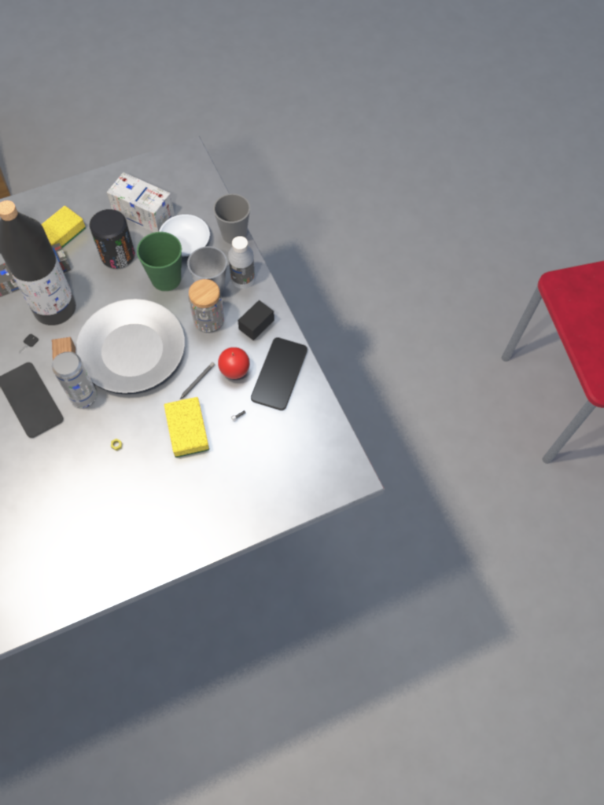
is the box near (255, 320) closer than 0.7 metres to the camera
A. Yes
B. No
B
The phone near (30, 400) — depth?
A. 1.51 metres
B. 8.07 metres
C. 2.64 metres
D. 4.62 metres
A
What's the distance between the box near (255, 320) and the phone near (30, 400)?
A. 0.46 metres
B. 0.85 metres
A
For this image, is the bottle near (34, 266) less than 0.6 metres away from the camera?
A. No
B. Yes
A
Which is at less depth: the spot at pixel (269, 744) or the plate near (130, 345)?
A. the spot at pixel (269, 744)
B. the plate near (130, 345)
B
What's the difference between how far the spot at pixel (67, 773) is and how far the spot at pixel (182, 229) is from the camera?
A. 0.39 metres
B. 0.77 metres
A
Estimate the distance between the camera and the spot at pixel (145, 190).
A. 1.66 metres
B. 3.04 metres
A
